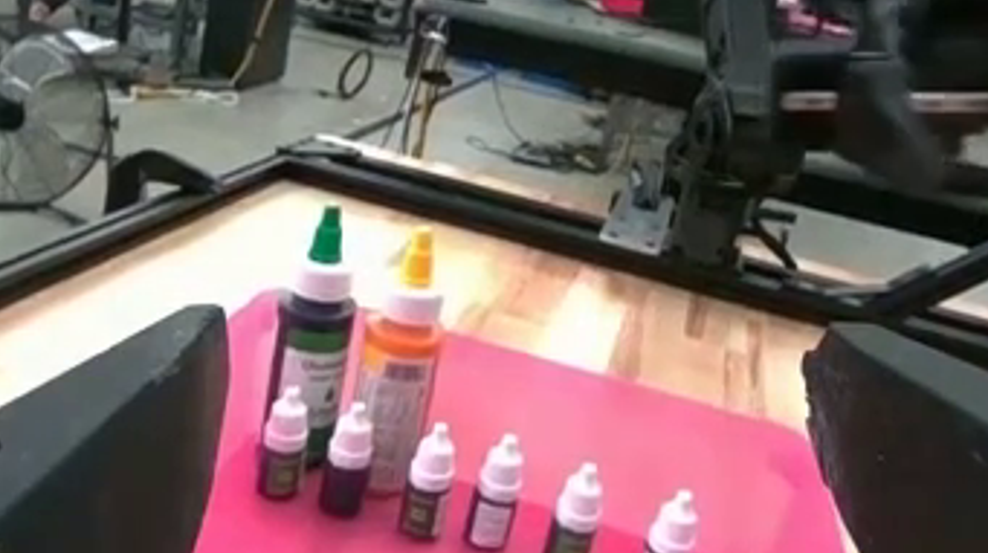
Aligning with the white cap seen at (430, 470). Lateral correction? Vertical correction? Answer: Left by 1.7 centimetres, down by 20.4 centimetres
Do you know how far the fingertips are from the green-tipped bottle seen at (314, 305)? Answer: About 32.9 centimetres
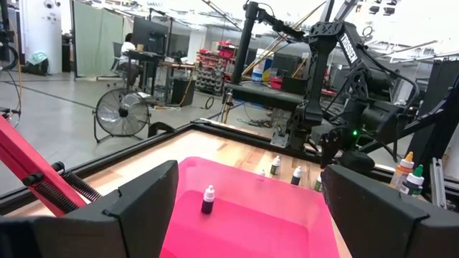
Aligning with the white cap seen at (209, 193). Lateral correction? Vertical correction? Answer: Left by 5.0 centimetres, down by 19.4 centimetres
